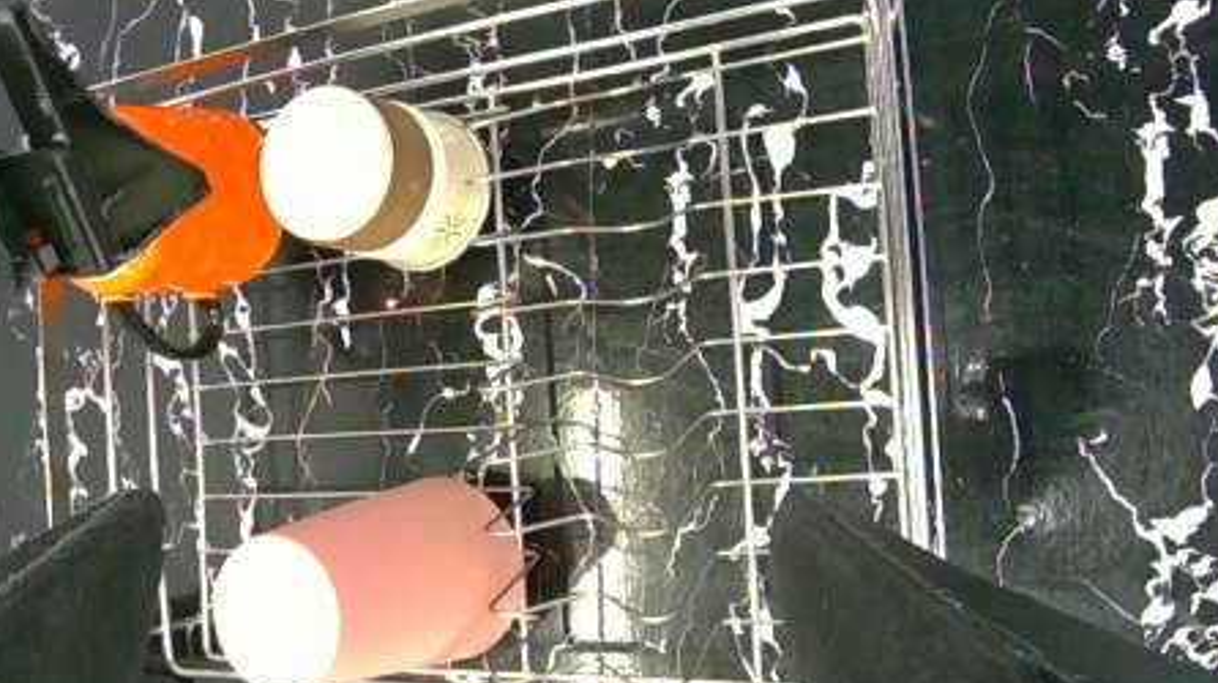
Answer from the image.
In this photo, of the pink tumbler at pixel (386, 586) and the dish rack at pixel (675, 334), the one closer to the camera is the pink tumbler.
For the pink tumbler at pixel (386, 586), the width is 7 cm.
